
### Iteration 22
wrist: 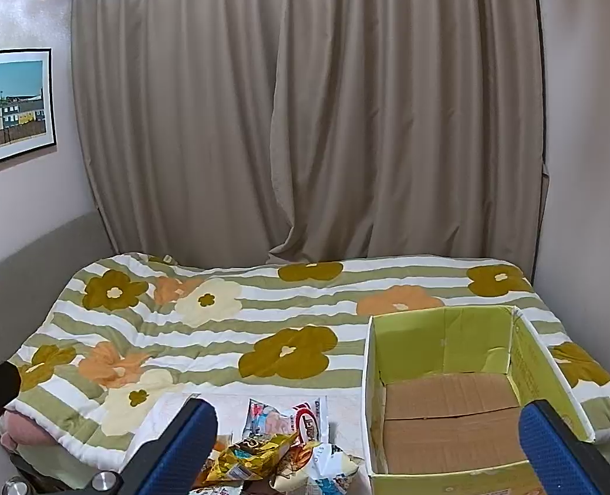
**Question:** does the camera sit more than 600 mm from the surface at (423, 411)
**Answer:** No


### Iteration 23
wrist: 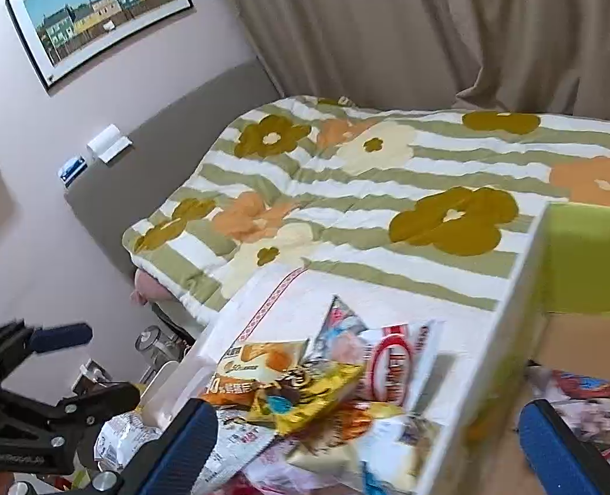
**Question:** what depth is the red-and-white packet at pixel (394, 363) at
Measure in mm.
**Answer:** 296 mm


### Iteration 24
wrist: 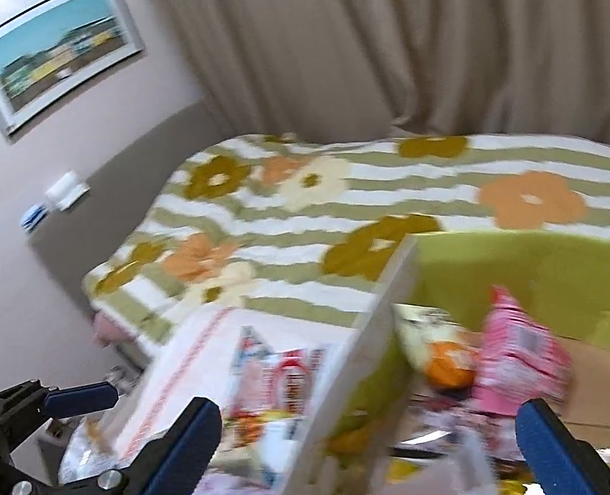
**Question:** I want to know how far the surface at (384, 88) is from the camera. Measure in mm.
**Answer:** 1367 mm

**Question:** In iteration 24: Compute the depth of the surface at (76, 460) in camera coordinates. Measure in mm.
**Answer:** 362 mm


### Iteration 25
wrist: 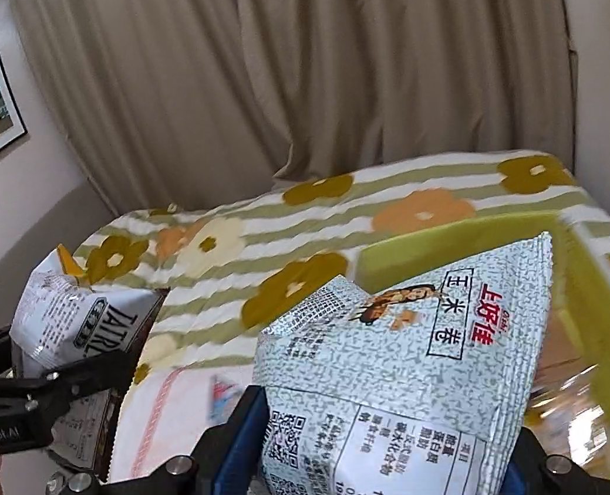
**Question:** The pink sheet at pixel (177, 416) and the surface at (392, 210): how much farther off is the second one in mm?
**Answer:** 584 mm

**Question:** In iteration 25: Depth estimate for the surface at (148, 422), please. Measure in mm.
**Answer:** 469 mm

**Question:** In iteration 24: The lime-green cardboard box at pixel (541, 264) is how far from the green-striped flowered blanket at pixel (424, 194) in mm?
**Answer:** 711 mm

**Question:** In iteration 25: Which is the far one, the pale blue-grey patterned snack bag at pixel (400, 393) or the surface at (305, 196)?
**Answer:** The surface at (305, 196)

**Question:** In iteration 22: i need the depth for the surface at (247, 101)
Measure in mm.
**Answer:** 1521 mm

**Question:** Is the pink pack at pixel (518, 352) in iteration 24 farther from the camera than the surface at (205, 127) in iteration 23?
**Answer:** No

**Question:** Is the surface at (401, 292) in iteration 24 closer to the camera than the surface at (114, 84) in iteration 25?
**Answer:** Yes

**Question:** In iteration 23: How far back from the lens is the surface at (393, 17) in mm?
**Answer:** 1205 mm

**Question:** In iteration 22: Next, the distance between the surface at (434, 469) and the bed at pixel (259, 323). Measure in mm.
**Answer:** 870 mm

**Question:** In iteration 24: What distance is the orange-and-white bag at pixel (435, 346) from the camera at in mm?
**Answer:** 268 mm

